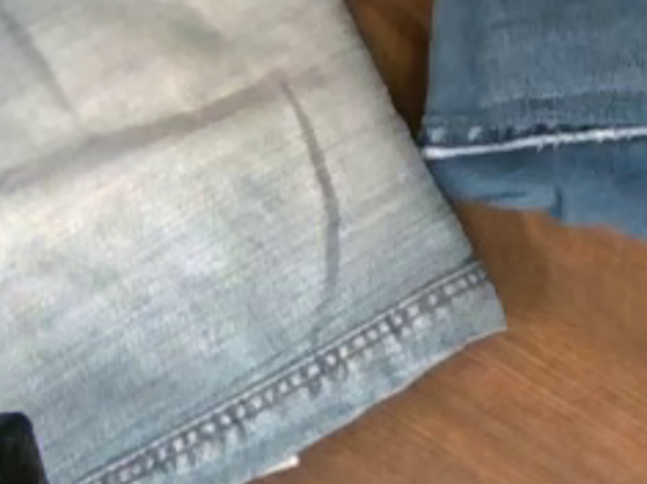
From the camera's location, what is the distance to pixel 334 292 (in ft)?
0.850

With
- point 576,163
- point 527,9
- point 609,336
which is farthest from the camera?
point 609,336

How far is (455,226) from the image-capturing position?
0.874ft

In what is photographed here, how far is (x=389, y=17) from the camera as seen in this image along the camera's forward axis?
0.974ft

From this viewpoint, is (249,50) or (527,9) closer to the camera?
(527,9)

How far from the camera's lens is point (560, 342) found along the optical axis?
0.283 meters

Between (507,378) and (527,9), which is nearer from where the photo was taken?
(527,9)

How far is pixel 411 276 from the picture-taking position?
0.855 feet

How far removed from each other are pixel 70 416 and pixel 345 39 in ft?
0.424

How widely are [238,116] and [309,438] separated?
9.3 centimetres

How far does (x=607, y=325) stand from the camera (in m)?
0.281

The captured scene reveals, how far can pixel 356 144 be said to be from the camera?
10.37 inches

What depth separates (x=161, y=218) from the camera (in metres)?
0.260

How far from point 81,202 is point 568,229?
0.146 m

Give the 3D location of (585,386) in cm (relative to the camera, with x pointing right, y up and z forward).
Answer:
(8.3, -4.6, 28.1)

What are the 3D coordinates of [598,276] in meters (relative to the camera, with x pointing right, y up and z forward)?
(0.089, -0.012, 0.282)

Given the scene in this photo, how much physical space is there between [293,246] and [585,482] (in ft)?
0.389

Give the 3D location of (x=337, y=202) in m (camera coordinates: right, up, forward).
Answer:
(0.005, 0.012, 0.261)

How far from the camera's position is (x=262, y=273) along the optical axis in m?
0.259

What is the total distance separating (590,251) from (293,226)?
97 millimetres

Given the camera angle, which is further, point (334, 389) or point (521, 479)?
point (521, 479)

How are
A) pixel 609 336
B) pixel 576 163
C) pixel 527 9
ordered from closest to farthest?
pixel 527 9 < pixel 576 163 < pixel 609 336
